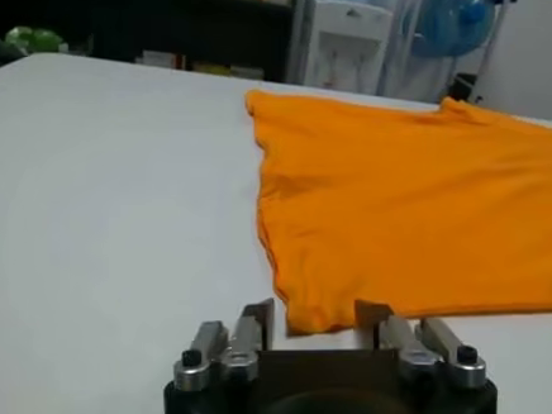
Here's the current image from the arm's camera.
The orange T-shirt at (457,217) is how far from the camera in cm? Answer: ~35 centimeters
How far does the camera sit from the point at (105,4) in cm? Answer: ~179 centimeters
Kindly provide the distance between the orange T-shirt at (457,217) and the point at (351,133). Measure in cm. Answer: ~19 centimeters
How far is the point at (228,191) from me, looking through this camera in cm? Answer: ~34 centimeters
Depth-wise, which is further back, the point at (351,133) or the point at (403,90)? Answer: the point at (403,90)
Estimate how far from the lens the point at (239,22) is. Measure in cm. Answer: ~183 centimeters
